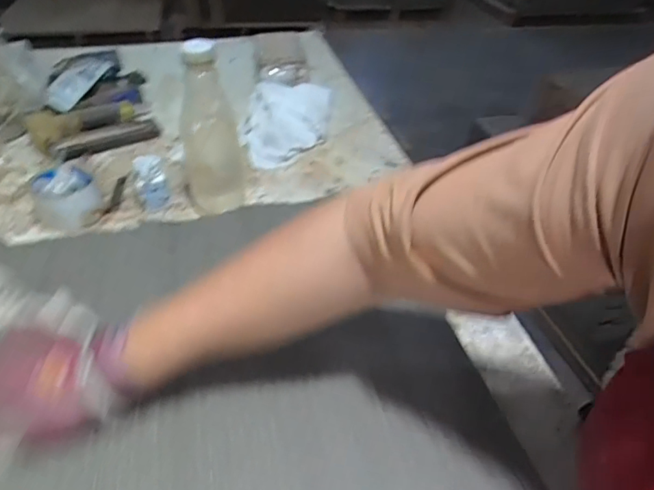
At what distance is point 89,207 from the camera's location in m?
0.70

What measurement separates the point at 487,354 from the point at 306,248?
0.878 feet

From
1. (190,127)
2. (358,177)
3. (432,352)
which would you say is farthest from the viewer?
(358,177)

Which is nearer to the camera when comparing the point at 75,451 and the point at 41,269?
the point at 75,451

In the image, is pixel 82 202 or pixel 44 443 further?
pixel 82 202

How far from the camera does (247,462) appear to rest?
351 mm

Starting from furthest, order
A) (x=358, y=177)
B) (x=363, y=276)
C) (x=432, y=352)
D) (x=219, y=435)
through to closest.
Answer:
(x=358, y=177) > (x=432, y=352) > (x=219, y=435) > (x=363, y=276)

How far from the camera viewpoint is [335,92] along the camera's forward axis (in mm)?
961

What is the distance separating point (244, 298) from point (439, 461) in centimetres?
17.8

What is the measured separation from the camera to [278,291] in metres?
0.34

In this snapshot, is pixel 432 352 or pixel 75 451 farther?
pixel 432 352

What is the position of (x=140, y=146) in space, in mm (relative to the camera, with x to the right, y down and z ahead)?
(-312, -164, 846)

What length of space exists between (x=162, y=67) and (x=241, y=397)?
1.10 metres

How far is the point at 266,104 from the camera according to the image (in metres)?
0.88

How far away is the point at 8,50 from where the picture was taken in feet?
2.80

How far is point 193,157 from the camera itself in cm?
69.2

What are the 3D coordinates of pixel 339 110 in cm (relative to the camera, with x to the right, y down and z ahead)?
(2.3, -24.9, 93.5)

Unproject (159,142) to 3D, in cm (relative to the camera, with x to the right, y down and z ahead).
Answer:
(-29.1, -17.8, 87.9)

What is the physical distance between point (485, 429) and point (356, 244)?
0.18m

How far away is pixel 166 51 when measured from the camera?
1.25 m

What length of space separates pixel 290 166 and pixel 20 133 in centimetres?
49.2

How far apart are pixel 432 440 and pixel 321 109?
0.67 metres

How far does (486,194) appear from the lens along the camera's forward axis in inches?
9.69
